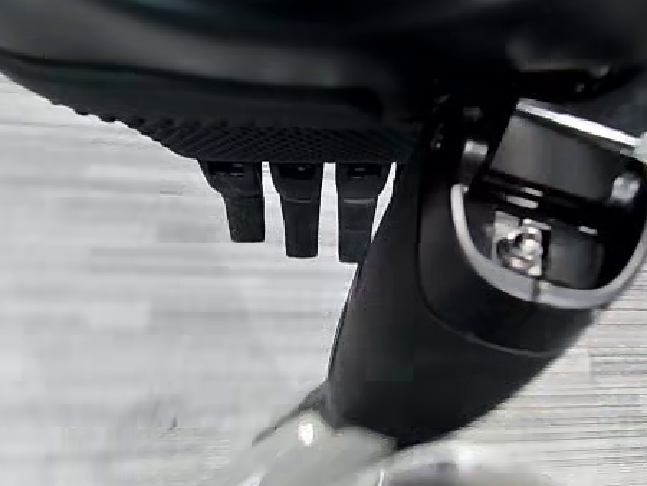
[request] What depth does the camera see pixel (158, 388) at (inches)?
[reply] 21.4 in
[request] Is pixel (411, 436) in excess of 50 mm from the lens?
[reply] yes
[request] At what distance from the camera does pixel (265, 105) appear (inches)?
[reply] 2.4 in
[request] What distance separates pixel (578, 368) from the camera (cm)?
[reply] 65.3 cm
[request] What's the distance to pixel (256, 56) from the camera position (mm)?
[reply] 53 mm
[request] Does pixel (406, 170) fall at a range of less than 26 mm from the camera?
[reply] no
